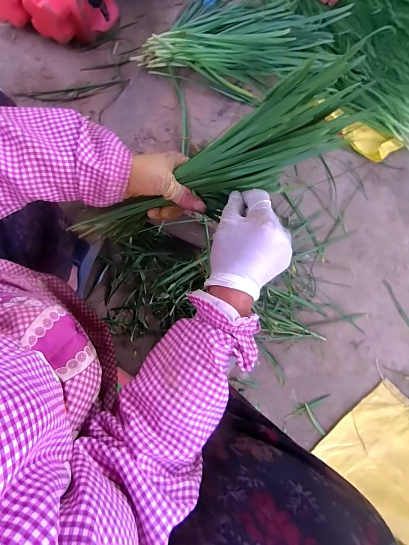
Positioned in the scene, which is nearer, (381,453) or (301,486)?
(301,486)

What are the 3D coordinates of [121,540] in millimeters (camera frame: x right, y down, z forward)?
(-62, 184, 220)

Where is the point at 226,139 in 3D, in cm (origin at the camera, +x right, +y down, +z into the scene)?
(1.9, -13.4, 27.4)

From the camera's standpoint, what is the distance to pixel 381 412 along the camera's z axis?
0.721 meters

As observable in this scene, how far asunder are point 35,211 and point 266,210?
301mm

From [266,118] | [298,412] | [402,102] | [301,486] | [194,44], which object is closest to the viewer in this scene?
[266,118]

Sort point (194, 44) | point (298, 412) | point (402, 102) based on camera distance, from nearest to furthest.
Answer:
point (194, 44), point (298, 412), point (402, 102)

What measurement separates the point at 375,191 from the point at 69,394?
0.827m

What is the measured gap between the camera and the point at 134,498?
25.2 centimetres

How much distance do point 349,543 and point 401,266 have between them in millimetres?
652

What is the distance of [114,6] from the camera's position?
27.92 inches

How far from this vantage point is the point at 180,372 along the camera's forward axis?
0.942 feet

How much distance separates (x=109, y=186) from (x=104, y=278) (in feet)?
1.314

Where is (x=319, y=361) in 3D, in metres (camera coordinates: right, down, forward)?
(0.247, 0.188, 0.720)

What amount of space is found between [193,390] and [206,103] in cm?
51.0

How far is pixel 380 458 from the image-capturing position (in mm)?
714

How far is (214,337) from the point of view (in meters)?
0.280

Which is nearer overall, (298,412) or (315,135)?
(315,135)

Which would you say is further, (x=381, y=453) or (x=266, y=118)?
(x=381, y=453)

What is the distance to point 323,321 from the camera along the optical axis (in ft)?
2.393

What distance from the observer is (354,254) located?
0.754 m

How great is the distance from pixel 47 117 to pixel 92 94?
0.561 m

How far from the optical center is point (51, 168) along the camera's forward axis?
27.3 centimetres
